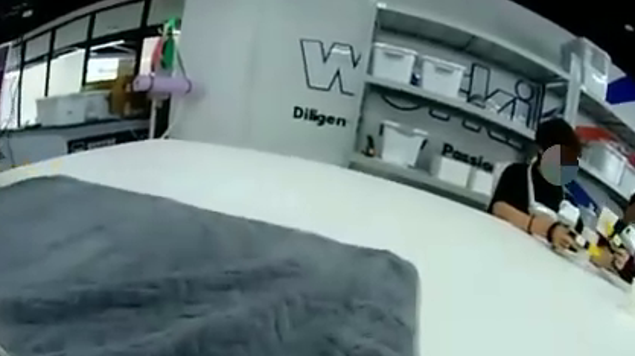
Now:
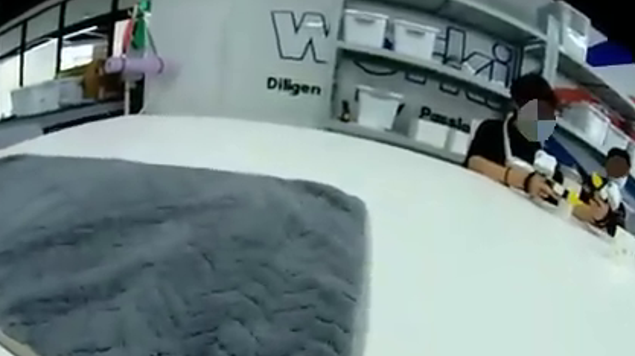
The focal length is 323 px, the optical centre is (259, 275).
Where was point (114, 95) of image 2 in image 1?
[141, 112]
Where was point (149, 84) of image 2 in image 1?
[176, 104]
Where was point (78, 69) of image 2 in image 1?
[104, 82]
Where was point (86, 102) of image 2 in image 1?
[111, 118]
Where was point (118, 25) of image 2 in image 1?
[146, 41]
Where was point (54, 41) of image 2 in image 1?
[81, 52]
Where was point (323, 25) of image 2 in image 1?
[352, 56]
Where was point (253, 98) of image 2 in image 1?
[279, 126]
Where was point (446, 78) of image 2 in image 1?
[470, 115]
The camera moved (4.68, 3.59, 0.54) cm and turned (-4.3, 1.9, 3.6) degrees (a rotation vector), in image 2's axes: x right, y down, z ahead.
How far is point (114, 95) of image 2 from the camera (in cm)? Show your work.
In image 1: (141, 112)
Lens distortion: too large to triangulate
Estimated depth: about 235.3 cm
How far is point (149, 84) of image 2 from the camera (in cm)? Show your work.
In image 1: (176, 104)
Lens distortion: too large to triangulate
Estimated depth: about 241.0 cm
